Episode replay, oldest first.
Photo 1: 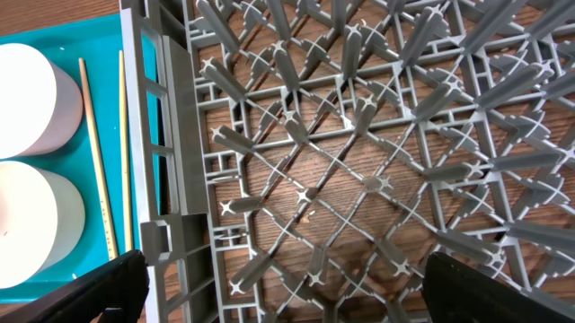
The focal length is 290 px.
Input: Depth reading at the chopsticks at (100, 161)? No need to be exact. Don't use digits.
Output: Thirty-one centimetres
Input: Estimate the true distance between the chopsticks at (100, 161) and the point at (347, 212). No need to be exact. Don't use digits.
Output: Twenty-seven centimetres
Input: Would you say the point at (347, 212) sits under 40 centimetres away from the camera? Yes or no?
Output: Yes
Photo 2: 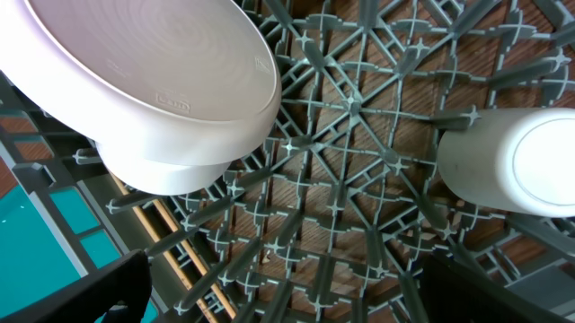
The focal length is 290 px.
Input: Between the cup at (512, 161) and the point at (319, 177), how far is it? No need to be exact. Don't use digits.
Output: Sixteen centimetres
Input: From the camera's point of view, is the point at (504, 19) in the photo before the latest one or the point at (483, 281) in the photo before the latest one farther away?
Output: The point at (504, 19) in the photo before the latest one
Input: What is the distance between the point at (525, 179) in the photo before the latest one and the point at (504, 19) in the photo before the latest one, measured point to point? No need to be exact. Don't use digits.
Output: Thirteen centimetres
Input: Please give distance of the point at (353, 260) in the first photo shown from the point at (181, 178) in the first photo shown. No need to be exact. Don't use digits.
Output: Seventeen centimetres
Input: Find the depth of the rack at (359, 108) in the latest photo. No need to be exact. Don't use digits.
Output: Twenty-seven centimetres
